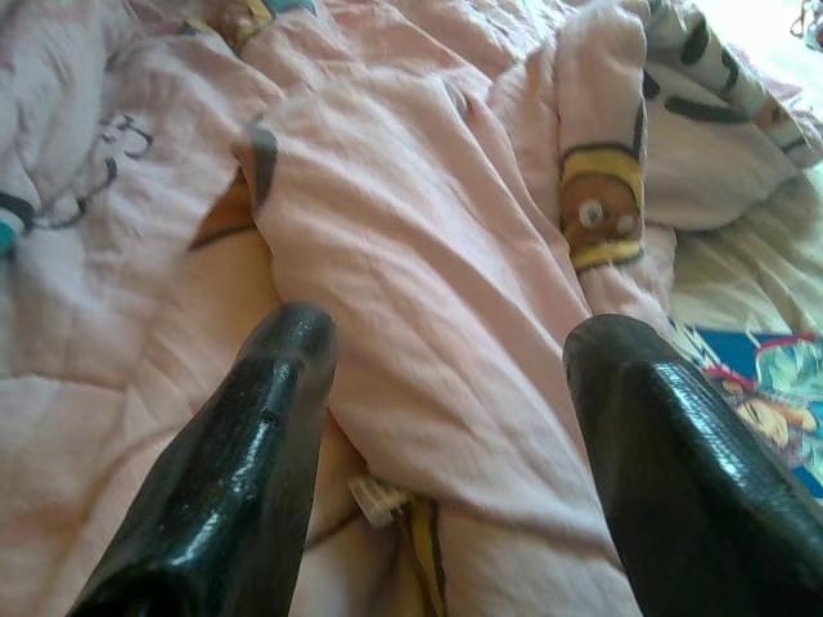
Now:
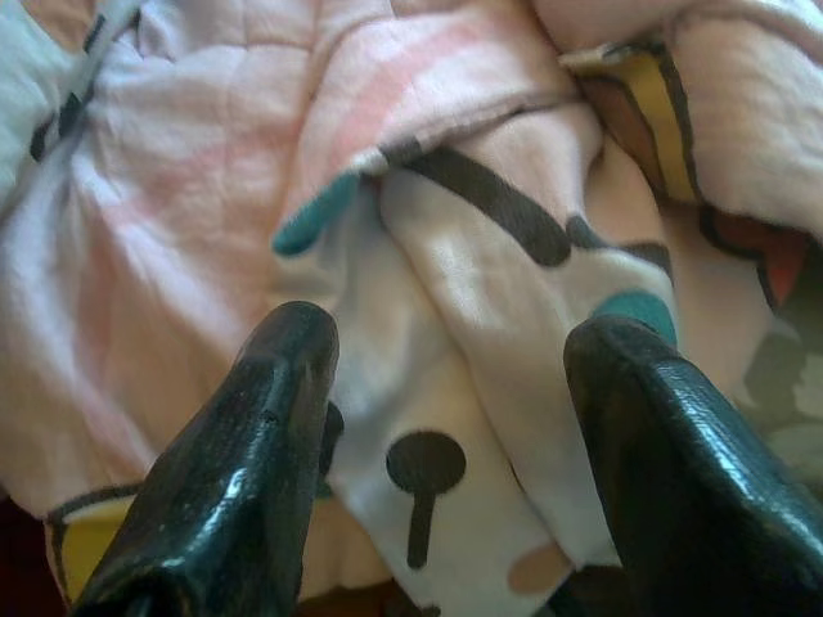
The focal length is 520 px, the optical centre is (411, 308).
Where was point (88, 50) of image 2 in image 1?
out of view
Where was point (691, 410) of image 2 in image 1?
on the gripper
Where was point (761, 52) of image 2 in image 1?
[487, 557]
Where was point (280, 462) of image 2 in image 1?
on the gripper
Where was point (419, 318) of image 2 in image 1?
out of view
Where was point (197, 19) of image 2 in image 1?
[17, 339]
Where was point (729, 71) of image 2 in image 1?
[459, 573]
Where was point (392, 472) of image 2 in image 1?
out of view
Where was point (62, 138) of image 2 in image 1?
out of view
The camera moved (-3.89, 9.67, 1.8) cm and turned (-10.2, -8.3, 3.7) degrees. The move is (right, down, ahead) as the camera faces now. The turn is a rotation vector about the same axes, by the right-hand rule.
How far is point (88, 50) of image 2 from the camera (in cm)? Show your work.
In image 1: out of view, so can't triangulate
Depth ≈ 17.5 cm
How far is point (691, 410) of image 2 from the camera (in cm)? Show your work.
In image 1: it moves with the camera, so can't triangulate
Depth ≈ 6.4 cm
